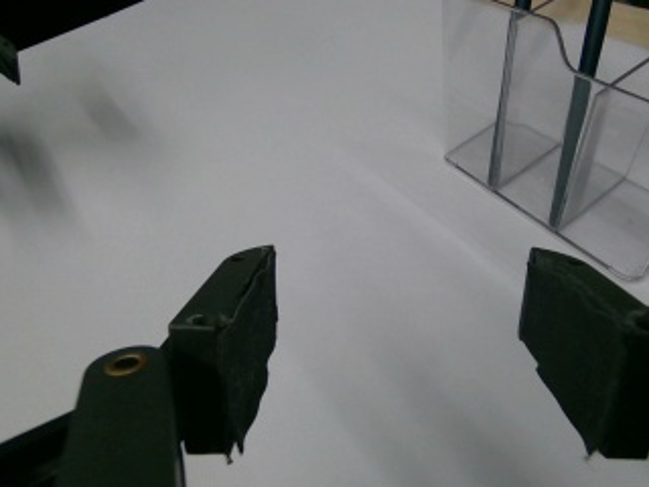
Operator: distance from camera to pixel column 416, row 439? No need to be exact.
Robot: The camera is 17 centimeters from pixel column 416, row 439.
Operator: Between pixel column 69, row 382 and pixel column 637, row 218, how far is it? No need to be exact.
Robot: That's roughly 27 centimeters.
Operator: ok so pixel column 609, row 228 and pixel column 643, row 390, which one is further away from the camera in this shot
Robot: Pixel column 609, row 228, by depth.
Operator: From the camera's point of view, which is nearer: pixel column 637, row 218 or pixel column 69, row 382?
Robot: It's pixel column 637, row 218.
